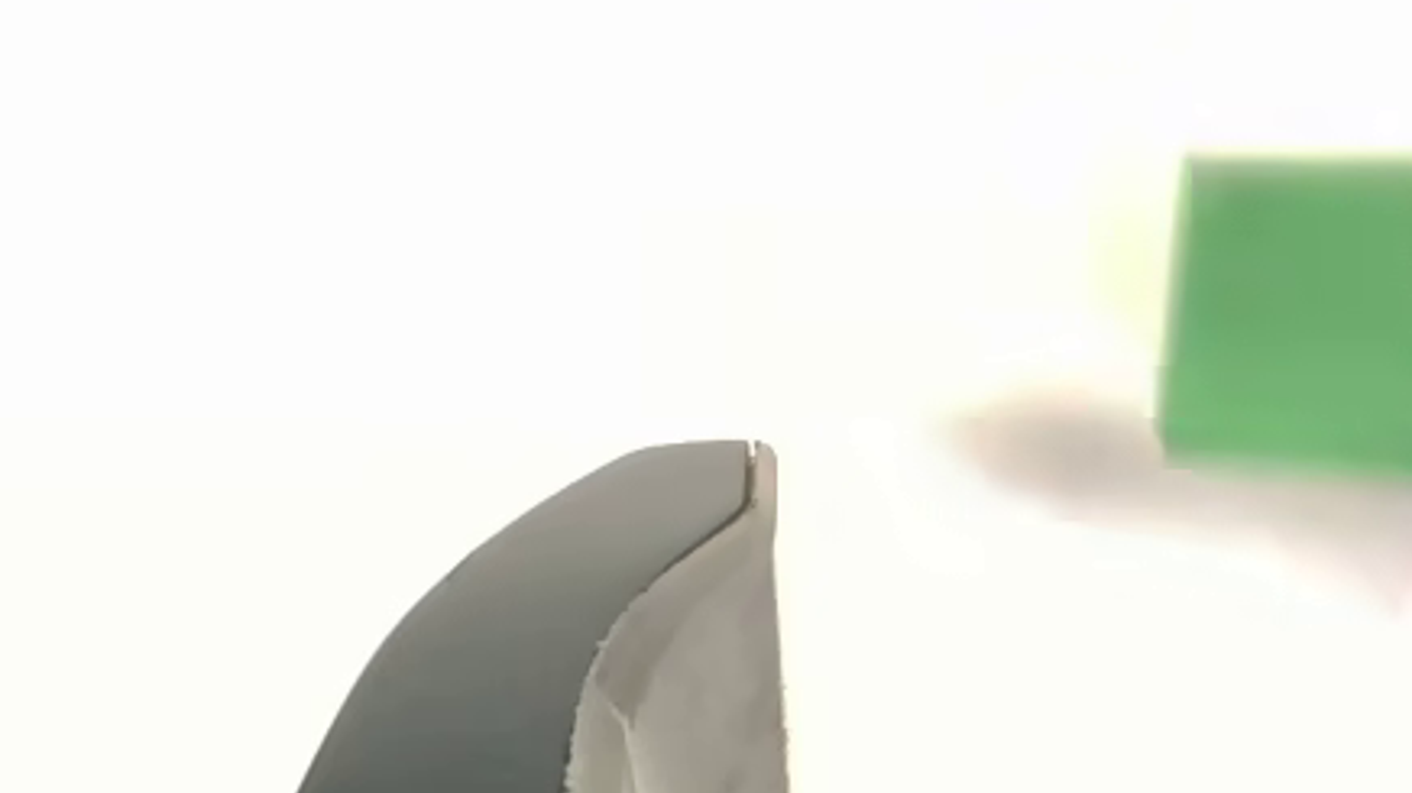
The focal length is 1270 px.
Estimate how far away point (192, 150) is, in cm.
25.2
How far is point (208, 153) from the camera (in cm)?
25.1
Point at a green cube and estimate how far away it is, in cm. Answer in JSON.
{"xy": [1335, 315], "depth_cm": 21.0}
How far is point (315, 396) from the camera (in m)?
0.267
